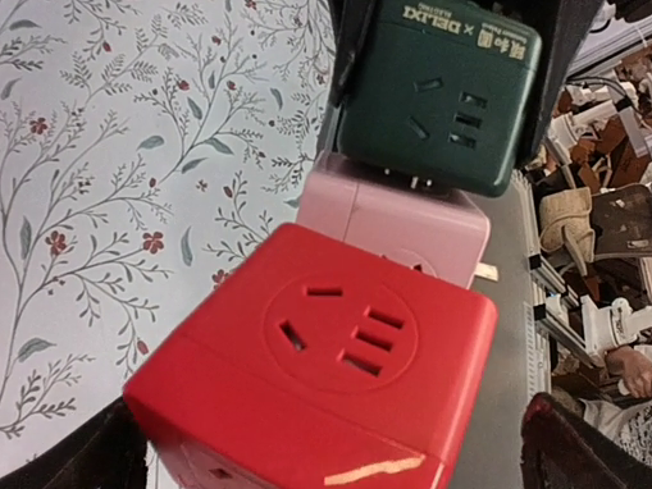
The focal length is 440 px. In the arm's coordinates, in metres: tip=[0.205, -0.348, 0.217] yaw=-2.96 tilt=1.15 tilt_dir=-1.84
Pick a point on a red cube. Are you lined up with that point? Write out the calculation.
Red cube: pixel (326, 374)
Where the gripper would land if lowered straight down: (335, 427)
Offset right in the picture: about -0.020 m
Offset up in the picture: about 0.009 m
Picture right, in the arm's axes = (cos(yaw), sin(yaw)) = (cos(-2.96), sin(-2.96)) = (-0.984, -0.181)
Picture up, in the arm's axes = (-sin(yaw), cos(yaw)) = (0.181, -0.984)
Move = offset right * picture right + offset up * picture up = -0.020 * (-0.984, -0.181) + 0.009 * (0.181, -0.984) = (0.021, -0.005) m
Target = tip + move = (0.205, -0.348) + (0.021, -0.005) = (0.226, -0.353) m
Distance to move = sqrt(0.021^2 + (-0.005)^2) = 0.022 m
Lined up (within 0.02 m)? 0.022 >= 0.02, so no
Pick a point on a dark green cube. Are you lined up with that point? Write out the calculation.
Dark green cube: pixel (454, 92)
Where the gripper would land if lowered straight down: (335, 427)
Offset right in the picture: about 0.014 m
Offset up in the picture: about 0.088 m
Picture right, in the arm's axes = (cos(yaw), sin(yaw)) = (cos(-2.96), sin(-2.96)) = (-0.984, -0.181)
Picture up, in the arm's axes = (-sin(yaw), cos(yaw)) = (0.181, -0.984)
Move = offset right * picture right + offset up * picture up = 0.014 * (-0.984, -0.181) + 0.088 * (0.181, -0.984) = (0.002, -0.089) m
Target = tip + move = (0.205, -0.348) + (0.002, -0.089) = (0.207, -0.437) m
Distance to move = sqrt(0.002^2 + (-0.089)^2) = 0.089 m
Lined up (within 0.02 m)? 0.089 >= 0.02, so no
